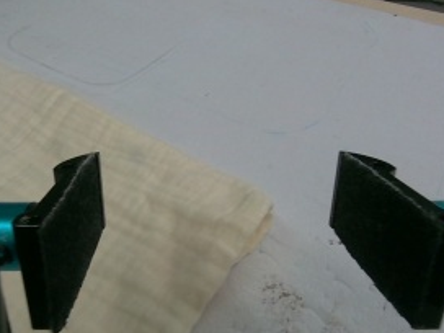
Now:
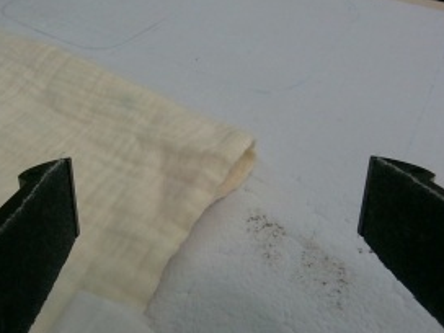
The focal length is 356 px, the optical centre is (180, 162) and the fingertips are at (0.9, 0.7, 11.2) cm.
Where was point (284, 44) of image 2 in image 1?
[299, 76]
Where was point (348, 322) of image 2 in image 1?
out of view
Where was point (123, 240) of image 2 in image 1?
[131, 320]
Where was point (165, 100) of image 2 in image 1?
[177, 154]
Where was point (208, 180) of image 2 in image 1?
[221, 248]
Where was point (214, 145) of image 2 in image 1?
[230, 212]
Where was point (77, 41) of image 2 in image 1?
[84, 80]
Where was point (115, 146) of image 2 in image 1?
[123, 205]
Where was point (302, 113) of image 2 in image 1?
[320, 158]
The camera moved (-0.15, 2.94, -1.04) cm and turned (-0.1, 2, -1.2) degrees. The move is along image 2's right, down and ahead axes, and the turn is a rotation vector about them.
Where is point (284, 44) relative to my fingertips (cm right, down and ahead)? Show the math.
Same point in image 1: (299, 76)
Lens distortion: small
With the camera's turn undone = (299, 76) rotated by (0.1, -2, 1.2) degrees = (287, 79)
Disparity in y = 79 − 44 = 35 px
Pixels from centre = 79 − 162 = -83 px
Depth = (focal length × move down − pixels from centre × move ahead) / disparity = (356 × 2.94 − (-83) × (-1.04)) / 35 = (1046.64 − 86.32) / 35 = 960.32 / 35 = 27.4 cm
Right of the camera = (x − centre x) × depth / focal length = (284 − 180) × 27.4 / 356 = 8.0 cm
Down from the camera = (y − centre y) × depth / focal length = (44 − 162) × 27.4 / 356 = -9.1 cm
Offset = (right, down, depth) − fingertips = (8.0, -9.1, 27.4) − (0.9, 0.7, 11.2) = (7.1, -9.8, 16.2) cm
Between the fingers? no
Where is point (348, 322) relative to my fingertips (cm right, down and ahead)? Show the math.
Same point in image 1: out of view, so can't triangulate
Depth ≈ 13.2 cm
Right of the camera = (x − centre x) × depth / focal length = (348 − 180) × 13.2 / 356 = 6.2 cm
Down from the camera = (y − centre y) × depth / focal length = (322 − 162) × 13.2 / 356 = 5.9 cm
Offset = (right, down, depth) − fingertips = (6.2, 5.9, 13.2) − (0.9, 0.7, 11.2) = (5.3, 5.2, 2.0) cm
Between the fingers? no
